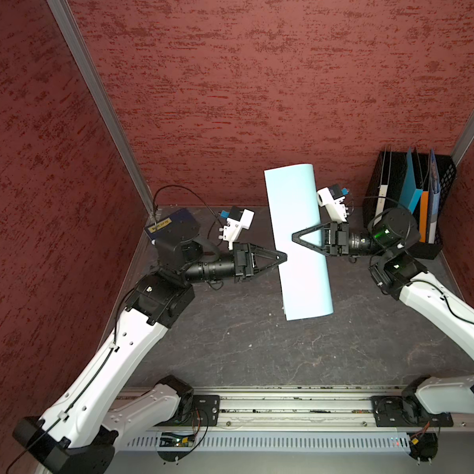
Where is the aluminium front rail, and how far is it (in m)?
(248, 421), 0.743 m
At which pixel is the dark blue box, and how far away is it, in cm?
(179, 228), 46.6 cm
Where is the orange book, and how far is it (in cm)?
(423, 217), 93.7 cm
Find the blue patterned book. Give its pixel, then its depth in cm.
(433, 192), 86.7 cm
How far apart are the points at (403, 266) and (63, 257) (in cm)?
82.9
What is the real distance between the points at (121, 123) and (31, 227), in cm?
47.8
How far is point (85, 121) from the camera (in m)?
0.837
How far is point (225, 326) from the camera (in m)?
0.901
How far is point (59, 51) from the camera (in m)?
0.736
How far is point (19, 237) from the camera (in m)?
0.625
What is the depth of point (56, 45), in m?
0.729
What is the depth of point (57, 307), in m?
0.738
